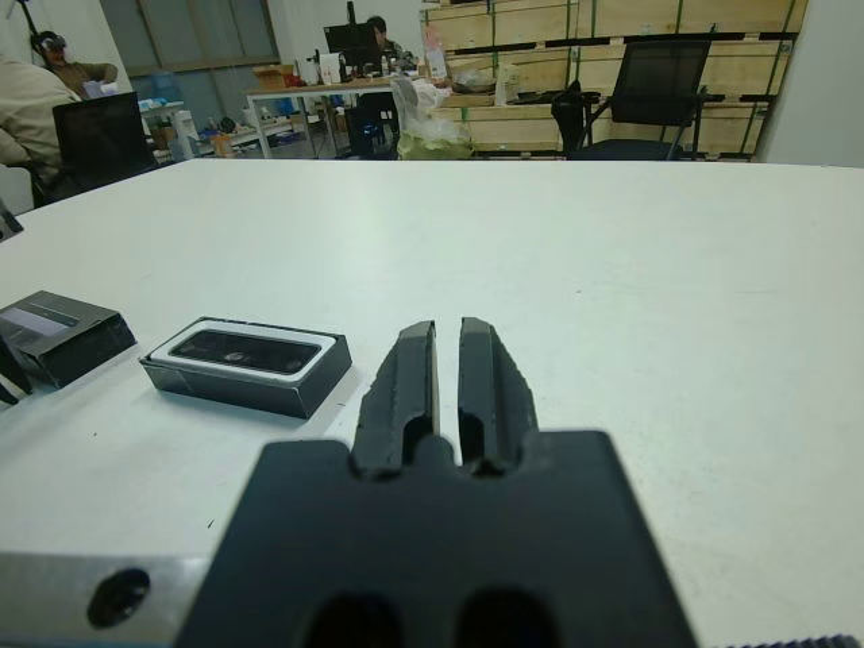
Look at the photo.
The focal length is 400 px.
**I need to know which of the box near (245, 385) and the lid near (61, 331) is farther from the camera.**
The farther one is the lid.

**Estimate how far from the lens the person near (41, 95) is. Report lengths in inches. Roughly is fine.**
Its depth is about 64 in.

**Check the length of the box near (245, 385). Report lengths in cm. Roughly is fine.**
Roughly 11 cm at its longest.

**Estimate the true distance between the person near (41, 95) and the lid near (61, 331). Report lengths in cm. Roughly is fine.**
I get 231 cm.

